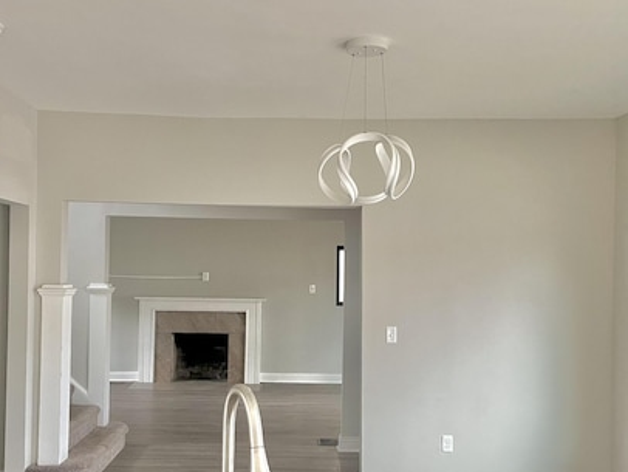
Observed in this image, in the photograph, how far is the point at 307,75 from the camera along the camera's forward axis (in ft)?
12.9

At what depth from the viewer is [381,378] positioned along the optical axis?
4873 mm

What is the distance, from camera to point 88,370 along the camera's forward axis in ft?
21.6

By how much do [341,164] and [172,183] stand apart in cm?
223

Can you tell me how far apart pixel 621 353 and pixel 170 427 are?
424 centimetres

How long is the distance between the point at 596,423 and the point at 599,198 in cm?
148

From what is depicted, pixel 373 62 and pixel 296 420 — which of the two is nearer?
pixel 373 62

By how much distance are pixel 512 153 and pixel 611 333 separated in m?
1.35

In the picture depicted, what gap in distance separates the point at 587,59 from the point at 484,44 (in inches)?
23.1

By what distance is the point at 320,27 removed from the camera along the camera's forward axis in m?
3.21

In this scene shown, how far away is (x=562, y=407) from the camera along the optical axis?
192 inches

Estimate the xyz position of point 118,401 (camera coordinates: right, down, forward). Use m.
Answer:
(-2.28, 1.93, 8.54)

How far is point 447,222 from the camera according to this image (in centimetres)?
494

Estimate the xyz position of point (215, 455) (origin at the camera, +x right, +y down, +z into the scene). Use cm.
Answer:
(-81, 182, 605)

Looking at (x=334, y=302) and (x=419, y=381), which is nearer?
(x=419, y=381)

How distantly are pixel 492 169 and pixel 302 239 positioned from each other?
556cm

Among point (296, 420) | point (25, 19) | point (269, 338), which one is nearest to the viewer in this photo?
point (25, 19)

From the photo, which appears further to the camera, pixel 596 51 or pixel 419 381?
pixel 419 381

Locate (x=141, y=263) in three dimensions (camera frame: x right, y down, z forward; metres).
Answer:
(-2.39, 0.39, 10.29)

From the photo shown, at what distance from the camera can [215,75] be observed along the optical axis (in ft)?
13.0

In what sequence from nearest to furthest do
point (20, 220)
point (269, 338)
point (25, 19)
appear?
point (25, 19)
point (20, 220)
point (269, 338)

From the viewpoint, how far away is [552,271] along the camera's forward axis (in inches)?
194

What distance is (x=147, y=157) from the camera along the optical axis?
16.2 feet
